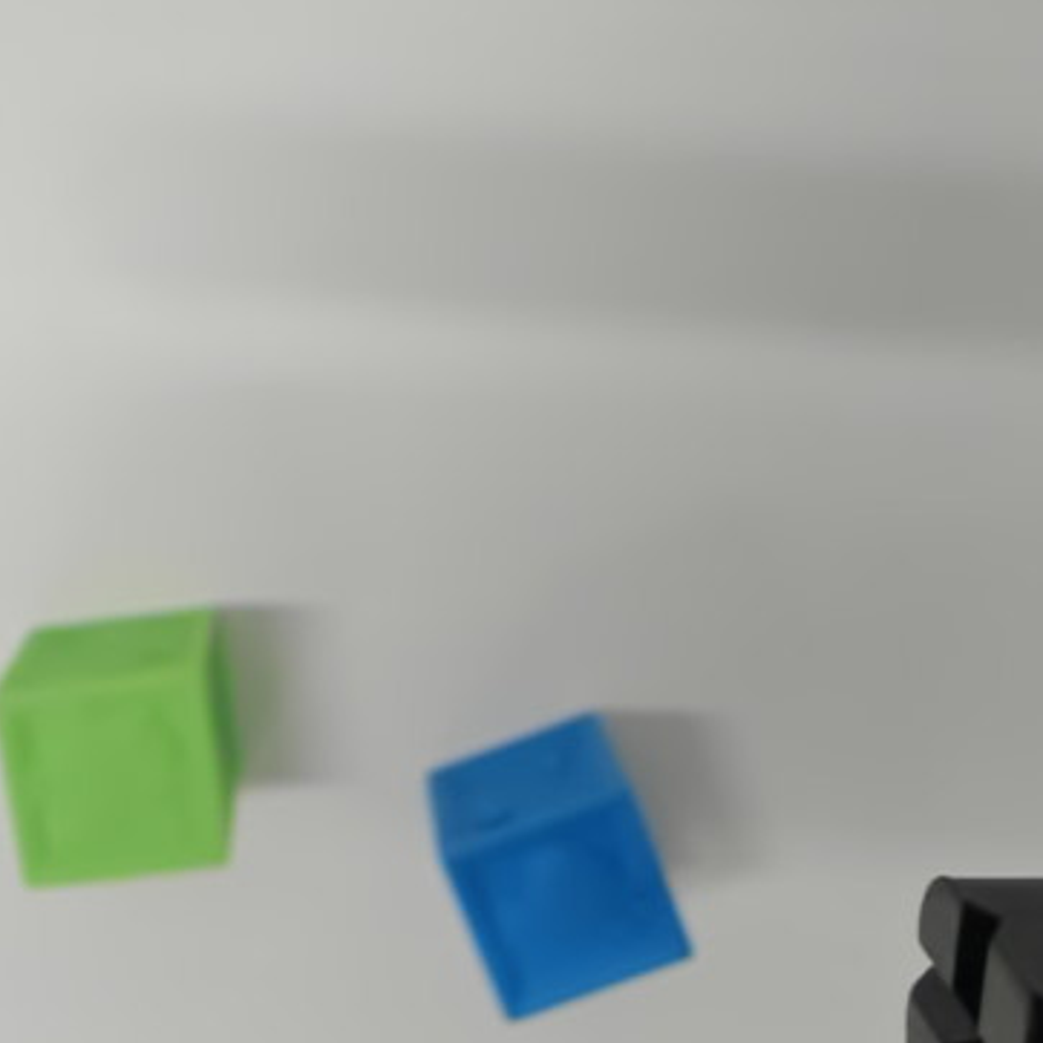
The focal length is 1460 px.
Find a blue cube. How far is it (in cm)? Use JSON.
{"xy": [540, 828], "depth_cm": 38.4}
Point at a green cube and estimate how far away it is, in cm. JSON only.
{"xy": [110, 713], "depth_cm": 36.7}
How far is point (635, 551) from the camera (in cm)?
41.6
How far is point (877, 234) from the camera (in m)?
0.40
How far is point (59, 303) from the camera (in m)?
0.40
